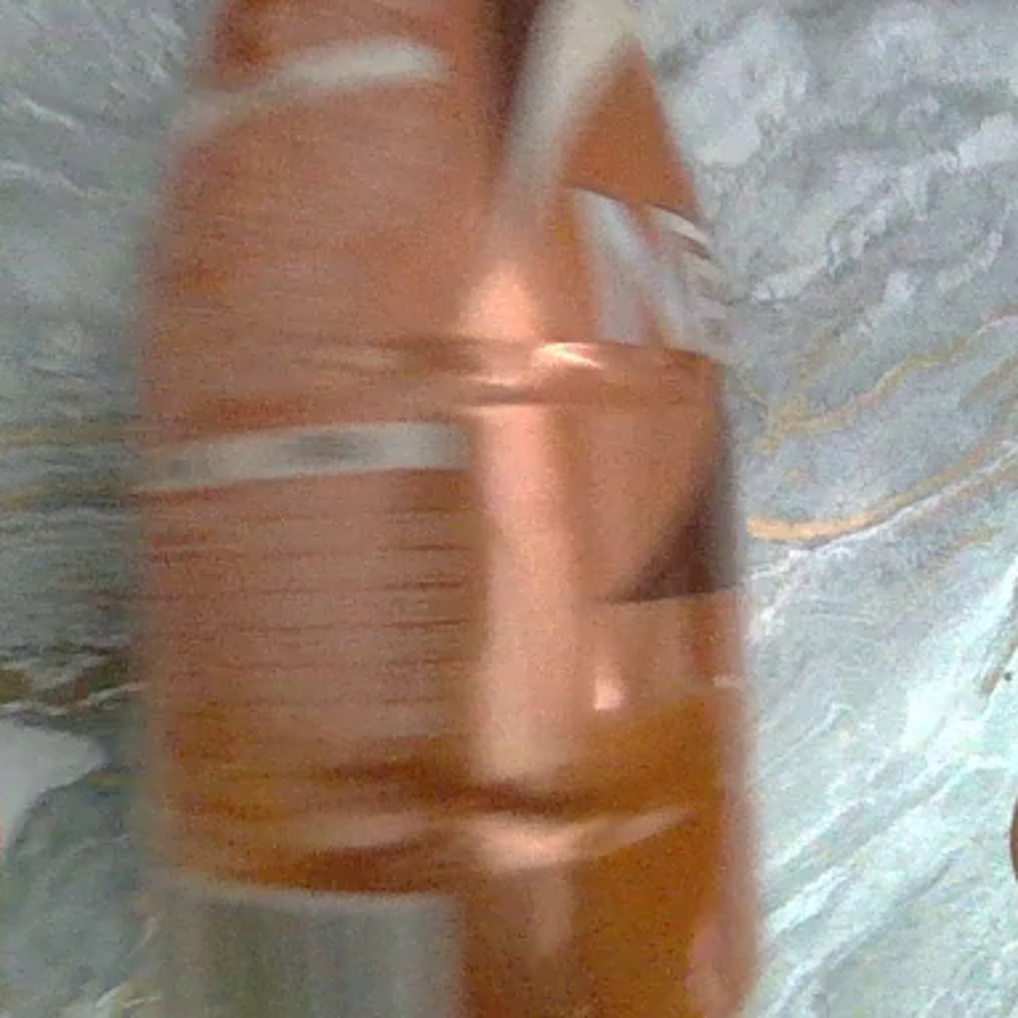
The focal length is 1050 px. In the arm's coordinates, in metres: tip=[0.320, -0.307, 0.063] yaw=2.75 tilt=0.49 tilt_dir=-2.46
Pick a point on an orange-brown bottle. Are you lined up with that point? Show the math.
Orange-brown bottle: at (445, 633)
Spot straight below the gripper: (498, 816)
Gap right in the picture ≈ -0.008 m
Gap up in the picture ≈ 0.018 m
Picture right, in the arm's axes = (cos(yaw), sin(yaw)) = (cos(2.75), sin(2.75)) = (-0.924, 0.382)
Picture up, in the arm's axes = (-sin(yaw), cos(yaw)) = (-0.382, -0.924)
Move = gap right × picture right + gap up × picture up = -0.008 × (-0.924, 0.382) + 0.018 × (-0.382, -0.924) = (0.001, -0.020) m
Goal = tip + move = (0.320, -0.307) + (0.001, -0.020) = (0.321, -0.327) m
Length of the move = √(0.001² + (-0.020)²) = 0.02002 m
Lined up (within 0.02 m)? 0.02002 ≥ 0.02, so no
